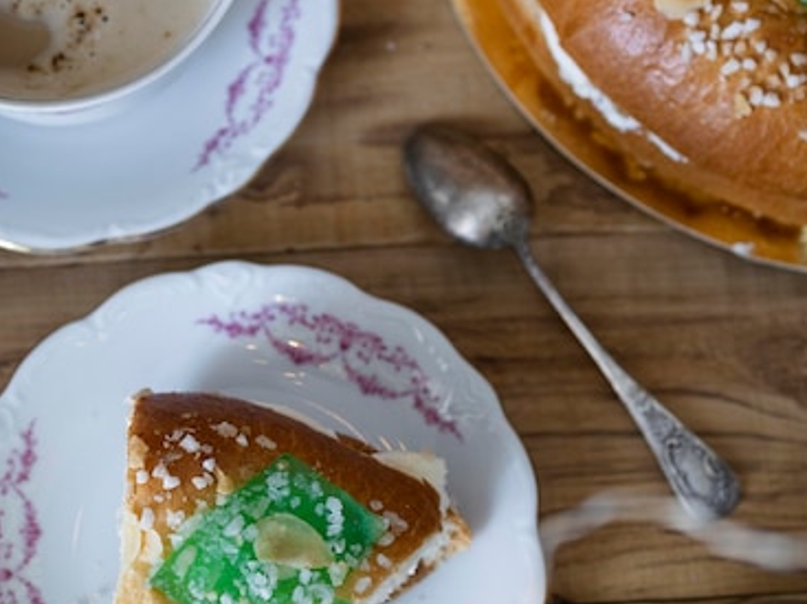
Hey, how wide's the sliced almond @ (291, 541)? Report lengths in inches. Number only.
0.5
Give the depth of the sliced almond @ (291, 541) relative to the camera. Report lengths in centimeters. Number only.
63.3
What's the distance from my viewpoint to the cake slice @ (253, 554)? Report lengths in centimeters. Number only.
63.2
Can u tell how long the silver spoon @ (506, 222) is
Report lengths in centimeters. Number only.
14.2
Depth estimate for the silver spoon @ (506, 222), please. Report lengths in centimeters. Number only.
70.1
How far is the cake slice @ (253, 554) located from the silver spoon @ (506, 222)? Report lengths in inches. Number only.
5.2
